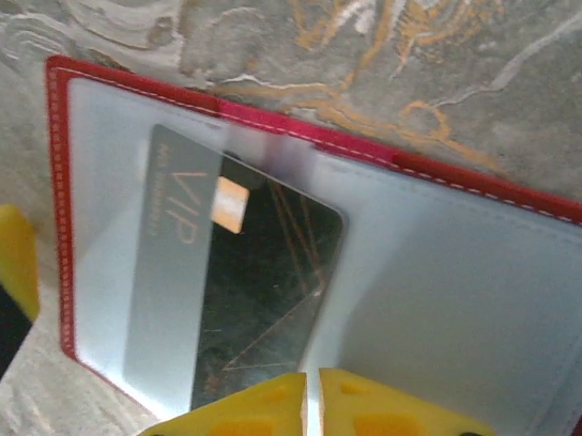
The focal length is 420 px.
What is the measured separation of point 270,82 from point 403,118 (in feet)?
0.103

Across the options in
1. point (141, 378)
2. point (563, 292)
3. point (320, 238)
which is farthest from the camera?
point (141, 378)

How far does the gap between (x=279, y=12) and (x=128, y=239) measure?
79mm

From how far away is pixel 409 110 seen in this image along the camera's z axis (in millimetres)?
80

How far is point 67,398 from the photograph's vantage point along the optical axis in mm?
177

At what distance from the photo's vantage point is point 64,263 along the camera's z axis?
15.2 centimetres

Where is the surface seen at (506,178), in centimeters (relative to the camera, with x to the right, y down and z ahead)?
(3.9, -0.7, 7.3)

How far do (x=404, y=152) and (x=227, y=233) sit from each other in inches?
1.92

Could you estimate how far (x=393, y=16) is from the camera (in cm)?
7.7

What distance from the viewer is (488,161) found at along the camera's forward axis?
0.074 m

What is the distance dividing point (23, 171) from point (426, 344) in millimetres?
147

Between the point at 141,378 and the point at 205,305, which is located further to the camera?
the point at 141,378

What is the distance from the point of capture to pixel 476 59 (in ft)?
0.236

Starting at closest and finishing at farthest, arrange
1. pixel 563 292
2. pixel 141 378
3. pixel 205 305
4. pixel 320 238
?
pixel 563 292 < pixel 320 238 < pixel 205 305 < pixel 141 378

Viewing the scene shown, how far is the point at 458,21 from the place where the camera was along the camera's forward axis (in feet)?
0.237

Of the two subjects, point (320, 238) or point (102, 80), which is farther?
point (102, 80)

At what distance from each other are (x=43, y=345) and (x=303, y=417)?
15.1cm

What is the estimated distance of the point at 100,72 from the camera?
0.392 ft

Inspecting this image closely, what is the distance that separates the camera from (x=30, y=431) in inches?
8.06

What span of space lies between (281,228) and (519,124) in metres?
0.053

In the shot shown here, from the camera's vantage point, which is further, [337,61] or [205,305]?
[205,305]

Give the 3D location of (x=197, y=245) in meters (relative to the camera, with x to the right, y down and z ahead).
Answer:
(-0.025, 0.007, 0.113)

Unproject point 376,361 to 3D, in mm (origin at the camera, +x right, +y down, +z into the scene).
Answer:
(19, 33, 93)
